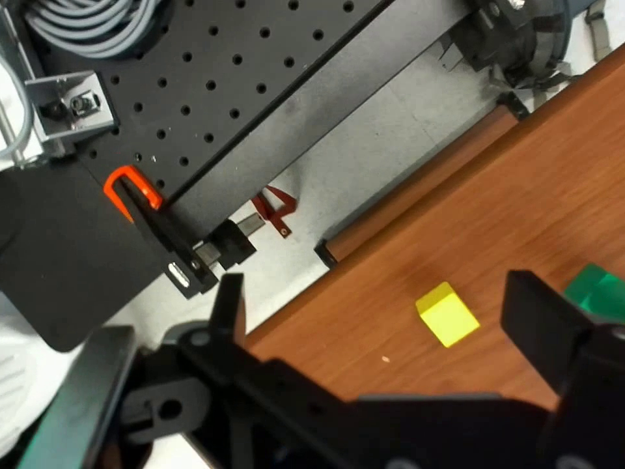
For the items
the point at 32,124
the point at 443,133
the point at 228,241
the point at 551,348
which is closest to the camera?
the point at 551,348

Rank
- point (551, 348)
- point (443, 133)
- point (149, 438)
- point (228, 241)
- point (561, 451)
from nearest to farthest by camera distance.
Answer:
point (561, 451), point (149, 438), point (551, 348), point (228, 241), point (443, 133)

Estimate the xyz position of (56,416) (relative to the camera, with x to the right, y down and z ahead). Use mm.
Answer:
(-47, 33, 86)

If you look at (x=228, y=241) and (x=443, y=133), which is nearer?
(x=228, y=241)

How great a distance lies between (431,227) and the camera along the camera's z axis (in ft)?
1.187

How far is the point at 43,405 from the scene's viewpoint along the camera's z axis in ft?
2.458

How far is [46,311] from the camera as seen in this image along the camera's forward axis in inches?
15.59

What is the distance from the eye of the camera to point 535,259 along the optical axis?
14.11 inches

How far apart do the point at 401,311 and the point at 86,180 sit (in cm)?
26.6

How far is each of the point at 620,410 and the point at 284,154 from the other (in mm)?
283

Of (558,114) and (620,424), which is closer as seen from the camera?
(620,424)

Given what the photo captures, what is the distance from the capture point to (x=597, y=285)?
31.9 centimetres

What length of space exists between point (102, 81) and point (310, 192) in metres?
0.913

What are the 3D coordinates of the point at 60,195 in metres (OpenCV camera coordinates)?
(-0.200, -0.031, 0.373)

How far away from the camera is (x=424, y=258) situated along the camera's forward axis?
0.367m

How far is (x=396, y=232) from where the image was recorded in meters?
0.367

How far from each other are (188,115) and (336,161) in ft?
2.944

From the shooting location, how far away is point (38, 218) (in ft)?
1.244

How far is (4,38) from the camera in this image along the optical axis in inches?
12.52

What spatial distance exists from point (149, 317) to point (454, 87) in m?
0.978

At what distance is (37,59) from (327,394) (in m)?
0.355

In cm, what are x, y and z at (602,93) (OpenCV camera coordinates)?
(19.6, -9.6, 33.1)

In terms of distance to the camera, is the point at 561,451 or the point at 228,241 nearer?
the point at 561,451
